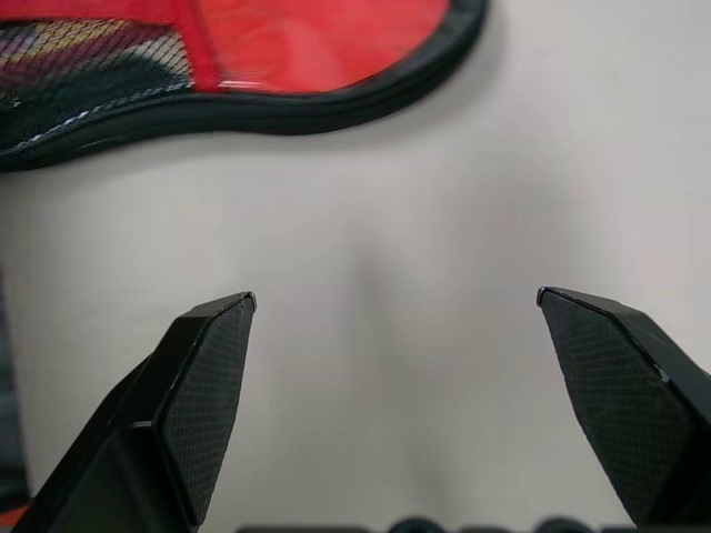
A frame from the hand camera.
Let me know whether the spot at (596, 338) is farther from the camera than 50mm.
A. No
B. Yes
B
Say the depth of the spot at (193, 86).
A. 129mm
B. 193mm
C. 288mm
B
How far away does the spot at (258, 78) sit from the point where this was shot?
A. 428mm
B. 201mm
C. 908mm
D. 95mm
B
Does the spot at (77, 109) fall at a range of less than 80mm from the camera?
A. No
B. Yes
A
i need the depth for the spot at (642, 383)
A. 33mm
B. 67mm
B
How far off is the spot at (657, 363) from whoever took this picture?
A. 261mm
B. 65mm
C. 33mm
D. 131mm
B
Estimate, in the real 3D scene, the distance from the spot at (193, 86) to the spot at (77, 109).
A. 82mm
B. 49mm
B
